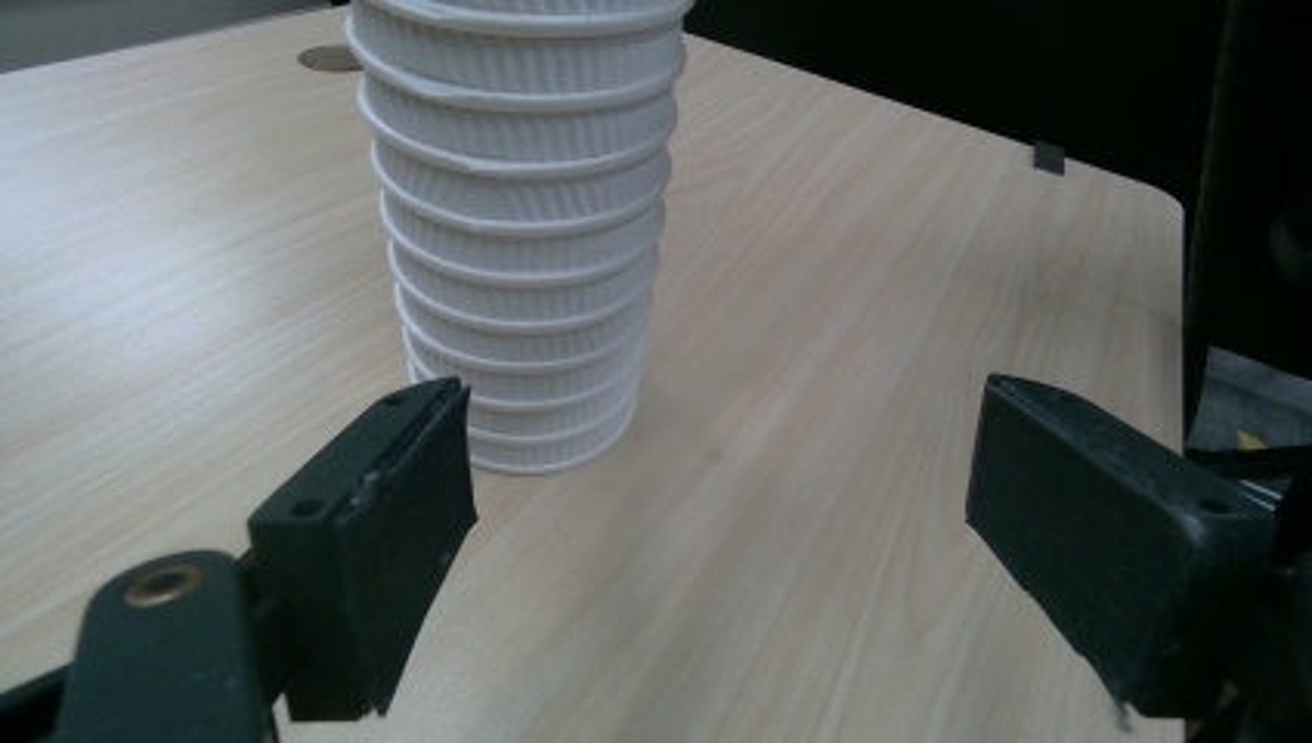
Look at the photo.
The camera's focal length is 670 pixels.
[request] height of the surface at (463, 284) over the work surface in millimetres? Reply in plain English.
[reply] Measured up from the work surface, the surface at (463, 284) is at 73 mm.
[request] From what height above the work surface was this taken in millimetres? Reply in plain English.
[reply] The lens's height over the work surface is 178 mm.
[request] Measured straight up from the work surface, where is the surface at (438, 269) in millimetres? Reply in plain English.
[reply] Relative to the work surface, the height of the surface at (438, 269) is 76 mm.
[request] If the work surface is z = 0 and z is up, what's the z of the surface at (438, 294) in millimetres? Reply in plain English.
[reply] The surface at (438, 294) is 66 mm above the work surface.
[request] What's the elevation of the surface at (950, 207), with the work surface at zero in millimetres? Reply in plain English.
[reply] Relative to the work surface, the height of the surface at (950, 207) is 0 mm.
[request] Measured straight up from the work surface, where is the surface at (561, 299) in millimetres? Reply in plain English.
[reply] Measured up from the work surface, the surface at (561, 299) is at 70 mm.
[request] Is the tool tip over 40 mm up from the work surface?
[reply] yes
